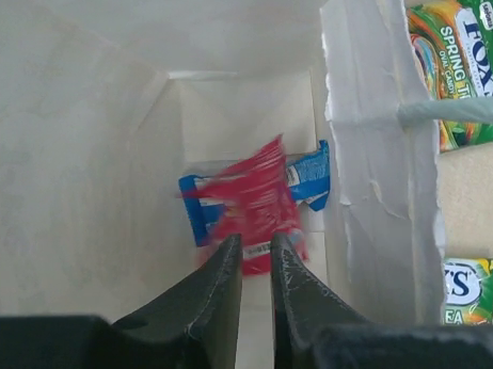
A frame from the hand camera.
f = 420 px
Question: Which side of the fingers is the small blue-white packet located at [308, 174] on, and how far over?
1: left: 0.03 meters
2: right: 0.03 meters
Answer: 2: right: 0.03 meters

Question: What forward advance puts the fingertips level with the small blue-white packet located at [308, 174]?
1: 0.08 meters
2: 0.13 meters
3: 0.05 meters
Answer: 2: 0.13 meters

